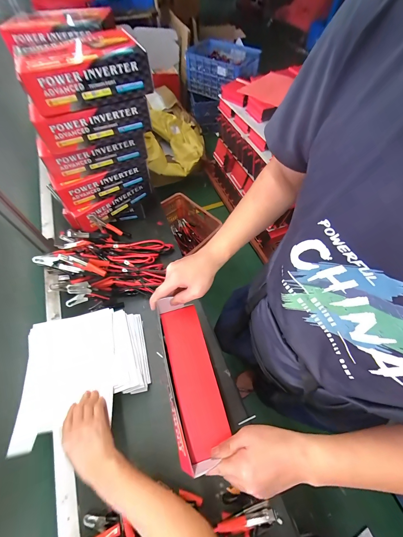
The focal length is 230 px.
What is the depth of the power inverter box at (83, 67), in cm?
54.7
